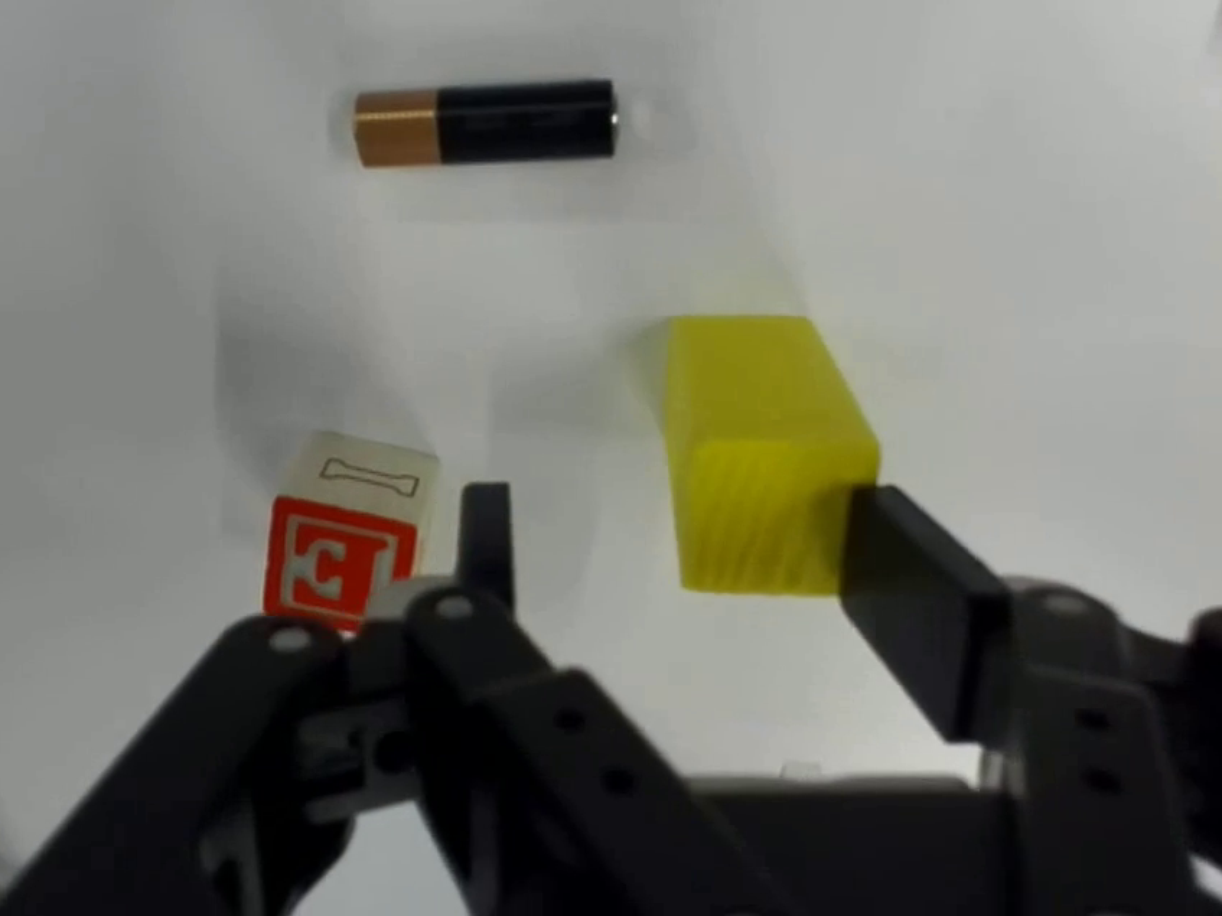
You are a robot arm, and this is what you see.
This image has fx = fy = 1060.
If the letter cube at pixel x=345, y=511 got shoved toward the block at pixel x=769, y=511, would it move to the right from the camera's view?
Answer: yes
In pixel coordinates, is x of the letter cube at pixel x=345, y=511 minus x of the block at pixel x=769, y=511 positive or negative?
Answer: negative
